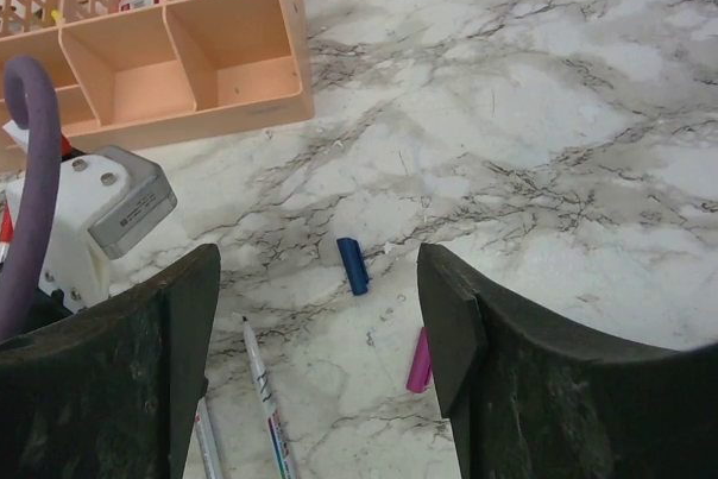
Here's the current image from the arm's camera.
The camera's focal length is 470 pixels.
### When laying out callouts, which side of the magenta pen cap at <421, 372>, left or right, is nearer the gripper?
left

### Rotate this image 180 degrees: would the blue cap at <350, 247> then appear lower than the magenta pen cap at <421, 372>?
yes

